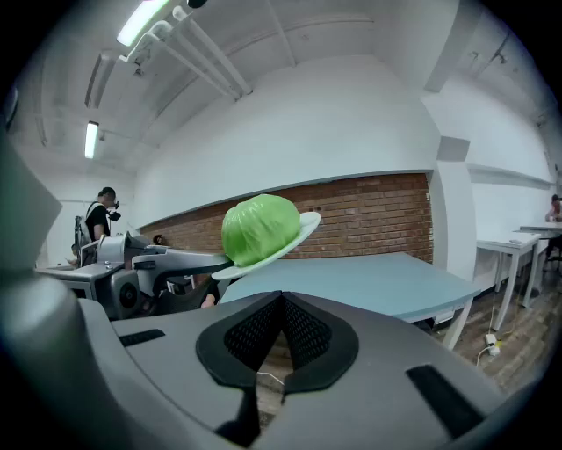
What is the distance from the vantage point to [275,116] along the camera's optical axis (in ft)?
3.58

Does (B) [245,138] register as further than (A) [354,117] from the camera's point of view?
Yes

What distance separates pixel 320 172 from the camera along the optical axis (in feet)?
3.24

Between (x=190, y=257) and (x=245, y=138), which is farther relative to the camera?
(x=245, y=138)

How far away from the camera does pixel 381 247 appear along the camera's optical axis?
3.118ft

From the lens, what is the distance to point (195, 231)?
1631mm

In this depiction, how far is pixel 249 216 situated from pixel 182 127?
2.79m

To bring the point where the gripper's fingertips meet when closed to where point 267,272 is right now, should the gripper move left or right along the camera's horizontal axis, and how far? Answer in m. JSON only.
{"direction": "left", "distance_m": 0.101}

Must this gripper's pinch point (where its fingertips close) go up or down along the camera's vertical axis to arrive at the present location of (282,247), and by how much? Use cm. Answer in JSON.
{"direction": "up", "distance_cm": 3.2}

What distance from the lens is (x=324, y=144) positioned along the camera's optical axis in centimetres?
96.4

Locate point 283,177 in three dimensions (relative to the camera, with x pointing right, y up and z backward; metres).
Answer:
(0.003, 0.401, -1.085)

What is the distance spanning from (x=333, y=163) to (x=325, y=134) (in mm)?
286

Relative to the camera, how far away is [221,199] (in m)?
1.31

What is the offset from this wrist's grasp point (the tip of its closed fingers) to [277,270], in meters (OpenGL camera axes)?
(-0.035, -0.271, -0.821)

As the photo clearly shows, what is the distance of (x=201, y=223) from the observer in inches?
62.24

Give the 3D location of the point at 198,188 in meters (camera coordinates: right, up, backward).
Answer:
(-1.034, 0.449, -1.426)

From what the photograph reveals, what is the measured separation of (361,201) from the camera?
100.4 cm

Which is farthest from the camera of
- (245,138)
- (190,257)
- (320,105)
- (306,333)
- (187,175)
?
(187,175)

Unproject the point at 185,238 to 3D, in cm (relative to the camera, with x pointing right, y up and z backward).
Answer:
(-144.9, -19.8, -171.6)

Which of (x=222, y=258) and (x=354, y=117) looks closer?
(x=222, y=258)

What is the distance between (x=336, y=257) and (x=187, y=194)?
188.9cm

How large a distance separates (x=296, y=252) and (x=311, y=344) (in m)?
1.14

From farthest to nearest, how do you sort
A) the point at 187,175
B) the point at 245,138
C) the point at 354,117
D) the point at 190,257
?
the point at 187,175 > the point at 245,138 > the point at 354,117 > the point at 190,257

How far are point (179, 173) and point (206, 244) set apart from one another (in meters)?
1.13

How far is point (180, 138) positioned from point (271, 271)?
2461 millimetres

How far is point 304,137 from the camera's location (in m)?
1.01

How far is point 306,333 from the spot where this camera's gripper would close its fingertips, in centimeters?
4.5
